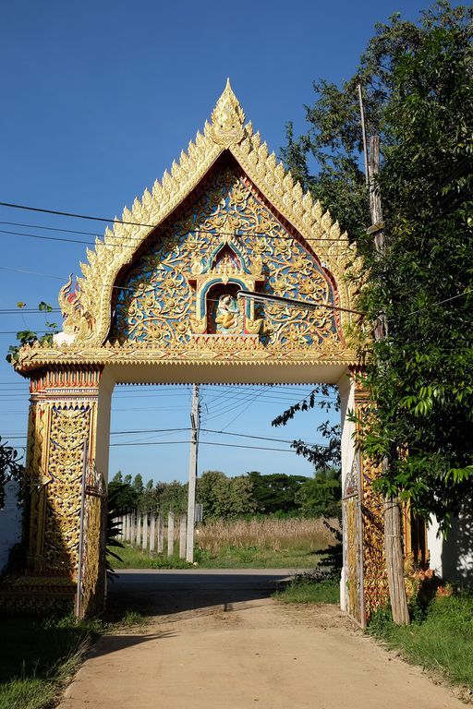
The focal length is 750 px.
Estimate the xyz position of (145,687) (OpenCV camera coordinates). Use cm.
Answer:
(-71, 261, 584)

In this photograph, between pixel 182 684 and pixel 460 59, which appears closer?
pixel 182 684

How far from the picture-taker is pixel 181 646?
7539 millimetres

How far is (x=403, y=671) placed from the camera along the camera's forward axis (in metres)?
6.46

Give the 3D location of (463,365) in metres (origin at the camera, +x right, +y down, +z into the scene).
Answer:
(1.97, 0.09, 6.48)

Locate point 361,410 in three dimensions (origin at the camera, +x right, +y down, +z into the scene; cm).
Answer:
(156, 69, 927)

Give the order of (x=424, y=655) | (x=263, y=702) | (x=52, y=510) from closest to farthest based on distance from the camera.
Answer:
(x=263, y=702) → (x=424, y=655) → (x=52, y=510)

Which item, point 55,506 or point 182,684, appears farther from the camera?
point 55,506

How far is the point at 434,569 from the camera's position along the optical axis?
31.8 feet

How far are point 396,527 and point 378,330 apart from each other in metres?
2.30

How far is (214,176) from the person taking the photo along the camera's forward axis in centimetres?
990

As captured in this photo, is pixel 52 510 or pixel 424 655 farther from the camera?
pixel 52 510

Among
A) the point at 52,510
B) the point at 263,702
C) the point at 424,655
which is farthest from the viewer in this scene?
the point at 52,510

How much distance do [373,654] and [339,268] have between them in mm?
4589

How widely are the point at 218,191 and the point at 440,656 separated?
6191 millimetres

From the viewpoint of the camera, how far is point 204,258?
9.54 meters

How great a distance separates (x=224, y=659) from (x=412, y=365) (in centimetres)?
327

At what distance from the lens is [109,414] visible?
9.96 m

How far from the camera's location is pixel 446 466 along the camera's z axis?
22.7 ft

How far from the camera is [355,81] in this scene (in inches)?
566

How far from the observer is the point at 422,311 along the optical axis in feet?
23.5

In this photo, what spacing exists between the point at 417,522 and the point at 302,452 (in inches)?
200

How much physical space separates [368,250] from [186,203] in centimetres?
251
